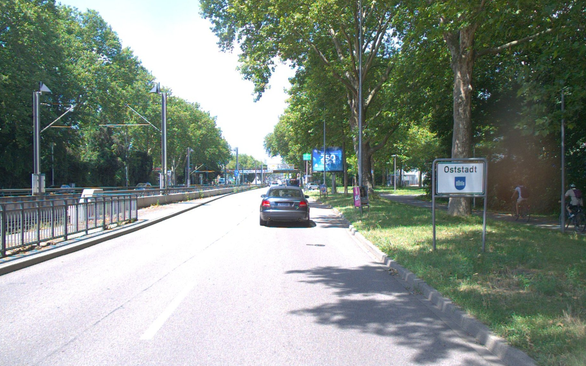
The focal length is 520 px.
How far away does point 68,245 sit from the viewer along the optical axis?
12.0 metres

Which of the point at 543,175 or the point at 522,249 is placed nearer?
the point at 522,249

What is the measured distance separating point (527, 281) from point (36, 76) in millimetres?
47485

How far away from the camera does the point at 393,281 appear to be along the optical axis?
8492 mm

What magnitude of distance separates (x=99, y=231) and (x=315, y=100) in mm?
35440

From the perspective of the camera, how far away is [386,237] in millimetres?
13618

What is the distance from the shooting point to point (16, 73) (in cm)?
4435

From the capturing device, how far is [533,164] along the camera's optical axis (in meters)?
30.9

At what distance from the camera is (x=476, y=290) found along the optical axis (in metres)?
6.86

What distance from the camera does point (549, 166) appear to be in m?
30.7

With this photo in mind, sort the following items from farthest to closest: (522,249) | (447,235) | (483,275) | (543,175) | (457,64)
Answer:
(543,175) → (457,64) → (447,235) → (522,249) → (483,275)

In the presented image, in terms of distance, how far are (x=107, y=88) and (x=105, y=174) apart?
70.5 ft

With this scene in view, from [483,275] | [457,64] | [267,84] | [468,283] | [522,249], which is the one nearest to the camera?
[468,283]

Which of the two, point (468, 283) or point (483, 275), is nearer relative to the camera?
point (468, 283)

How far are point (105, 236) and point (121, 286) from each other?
6.49 m

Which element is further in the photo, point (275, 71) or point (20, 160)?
point (20, 160)

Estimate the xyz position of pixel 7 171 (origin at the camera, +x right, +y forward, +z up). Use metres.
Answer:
(-27.52, 50.25, 1.07)

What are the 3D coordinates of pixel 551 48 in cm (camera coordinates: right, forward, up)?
(541, 1074, 269)

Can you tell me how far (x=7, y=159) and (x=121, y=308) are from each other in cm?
5118

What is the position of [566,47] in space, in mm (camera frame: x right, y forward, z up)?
(5478, 10261, 2576)

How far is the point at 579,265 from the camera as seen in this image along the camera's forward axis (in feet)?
26.4

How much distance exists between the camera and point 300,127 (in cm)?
5157

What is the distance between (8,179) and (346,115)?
35.1 meters
